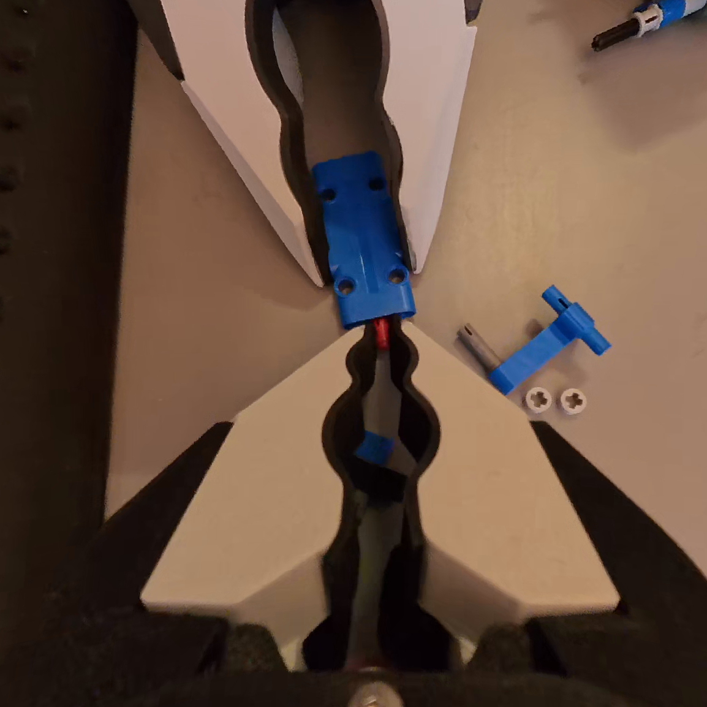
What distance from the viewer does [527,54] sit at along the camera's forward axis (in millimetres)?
172

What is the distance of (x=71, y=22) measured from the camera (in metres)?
0.175

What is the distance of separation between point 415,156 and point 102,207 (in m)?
0.105

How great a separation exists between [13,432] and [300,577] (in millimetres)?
113

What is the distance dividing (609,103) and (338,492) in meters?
0.162

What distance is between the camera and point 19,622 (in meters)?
0.129

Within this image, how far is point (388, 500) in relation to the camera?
5.57 inches

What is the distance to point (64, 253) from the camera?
6.19 inches

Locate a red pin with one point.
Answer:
(381, 333)

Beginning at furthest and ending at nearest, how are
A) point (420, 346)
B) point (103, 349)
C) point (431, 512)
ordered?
point (103, 349), point (420, 346), point (431, 512)

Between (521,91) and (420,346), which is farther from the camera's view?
(521,91)

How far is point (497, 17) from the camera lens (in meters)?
0.177

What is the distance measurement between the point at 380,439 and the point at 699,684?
95mm

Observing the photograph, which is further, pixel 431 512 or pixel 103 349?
pixel 103 349

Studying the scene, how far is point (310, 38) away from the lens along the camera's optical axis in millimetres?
184

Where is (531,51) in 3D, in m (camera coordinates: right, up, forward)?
(0.063, 0.104, 0.172)

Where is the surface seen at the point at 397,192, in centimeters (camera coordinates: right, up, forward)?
(1.3, 4.3, 13.4)

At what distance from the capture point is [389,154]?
0.555 ft
